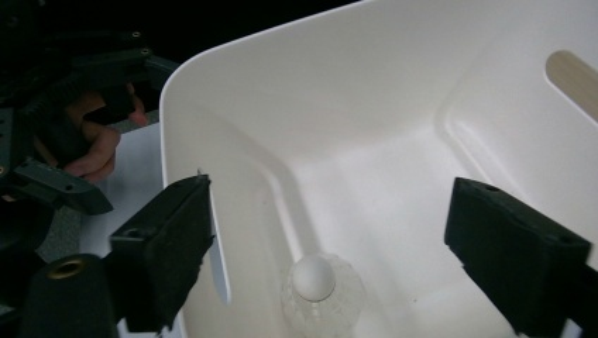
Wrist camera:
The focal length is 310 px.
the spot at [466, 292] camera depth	23.3 cm
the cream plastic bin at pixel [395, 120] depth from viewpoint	28.6 cm
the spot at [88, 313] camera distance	5.0 cm
